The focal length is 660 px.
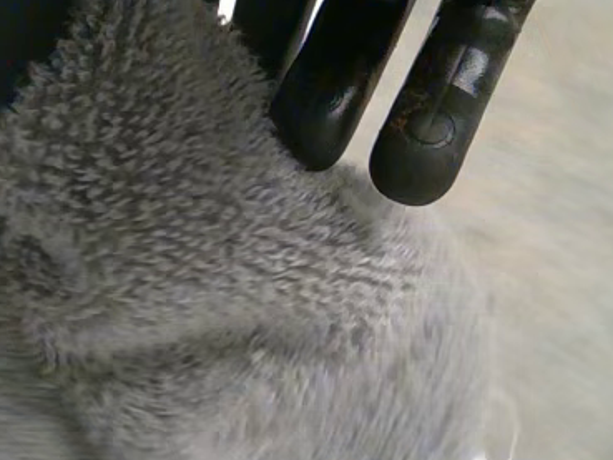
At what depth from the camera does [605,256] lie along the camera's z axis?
65.2 centimetres

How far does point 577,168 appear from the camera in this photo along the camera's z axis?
68.7 centimetres

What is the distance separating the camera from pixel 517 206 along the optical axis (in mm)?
706

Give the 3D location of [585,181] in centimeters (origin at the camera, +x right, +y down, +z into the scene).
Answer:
(27.0, -4.8, 68.0)

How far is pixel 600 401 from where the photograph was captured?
62.1cm

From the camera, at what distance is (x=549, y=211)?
68.9 cm

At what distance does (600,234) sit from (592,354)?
112 mm

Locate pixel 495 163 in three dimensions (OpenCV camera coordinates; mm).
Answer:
(200, -72, 731)

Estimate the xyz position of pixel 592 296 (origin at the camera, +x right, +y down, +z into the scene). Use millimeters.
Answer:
(260, 60, 648)

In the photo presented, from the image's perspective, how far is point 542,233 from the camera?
27.04 inches

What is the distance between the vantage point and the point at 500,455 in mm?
646

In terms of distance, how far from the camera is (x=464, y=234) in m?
0.73

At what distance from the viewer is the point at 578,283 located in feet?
2.15
